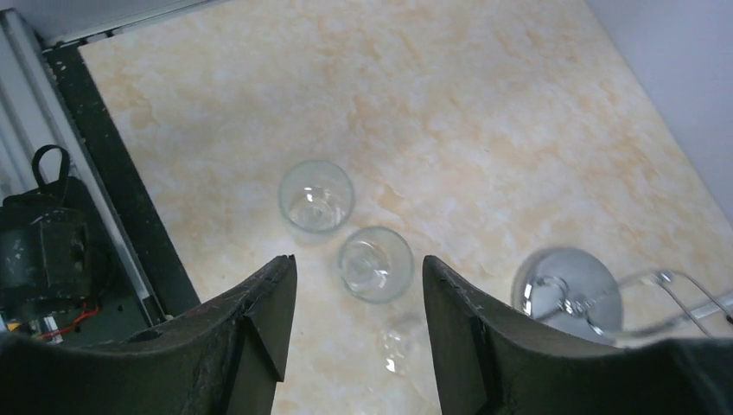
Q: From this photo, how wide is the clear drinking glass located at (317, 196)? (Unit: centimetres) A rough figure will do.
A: 9cm
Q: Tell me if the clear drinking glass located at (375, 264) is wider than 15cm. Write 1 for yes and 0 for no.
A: 0
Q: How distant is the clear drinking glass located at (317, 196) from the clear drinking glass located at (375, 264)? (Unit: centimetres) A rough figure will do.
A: 11cm
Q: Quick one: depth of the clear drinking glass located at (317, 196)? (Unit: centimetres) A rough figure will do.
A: 45cm
